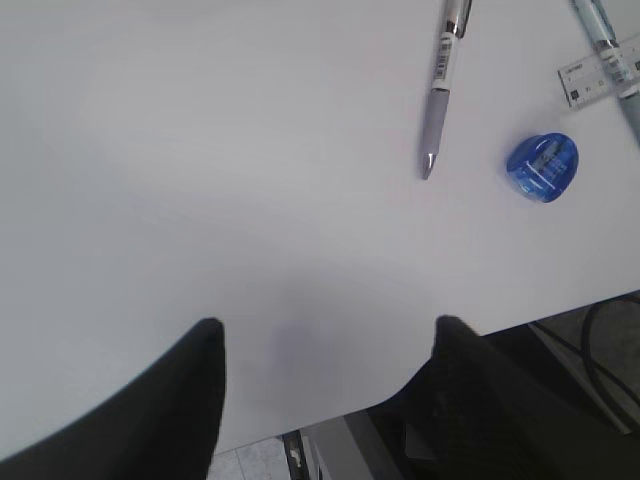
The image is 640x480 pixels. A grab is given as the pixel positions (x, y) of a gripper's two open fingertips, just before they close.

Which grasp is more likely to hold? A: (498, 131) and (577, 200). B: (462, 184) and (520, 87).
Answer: A

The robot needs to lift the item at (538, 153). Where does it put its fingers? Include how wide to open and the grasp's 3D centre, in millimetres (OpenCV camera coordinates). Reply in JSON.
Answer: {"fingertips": [[539, 219], [540, 118]], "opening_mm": 65, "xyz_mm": [142, -35, 321]}

